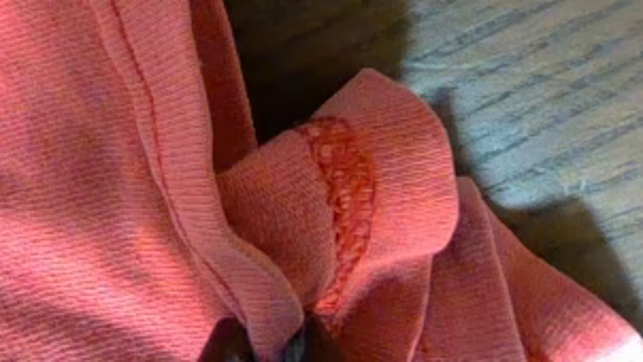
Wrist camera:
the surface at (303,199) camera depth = 9.2 cm
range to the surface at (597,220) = 11.5 cm
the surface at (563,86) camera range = 10.2 cm
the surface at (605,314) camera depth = 11.7 cm
